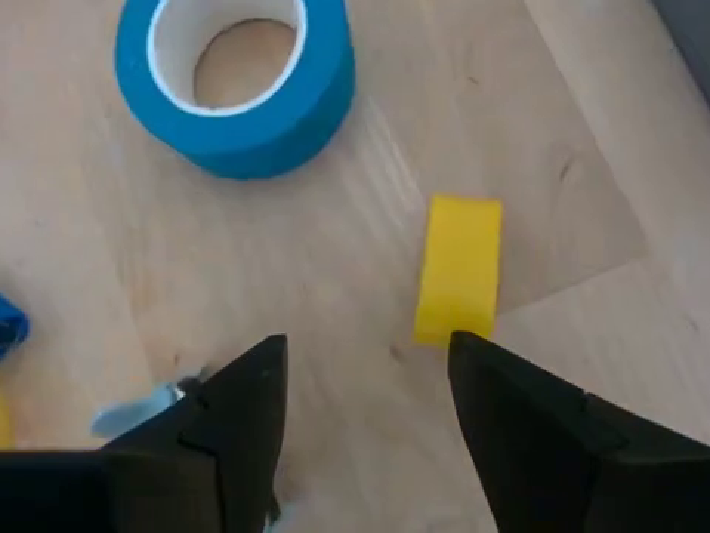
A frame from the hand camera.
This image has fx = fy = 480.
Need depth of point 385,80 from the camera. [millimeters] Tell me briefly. Somewhere near 139 mm.
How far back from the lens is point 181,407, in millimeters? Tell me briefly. Somewhere near 67 mm.
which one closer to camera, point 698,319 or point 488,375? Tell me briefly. Should be point 488,375.
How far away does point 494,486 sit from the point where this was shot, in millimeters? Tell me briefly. It's about 86 mm away.
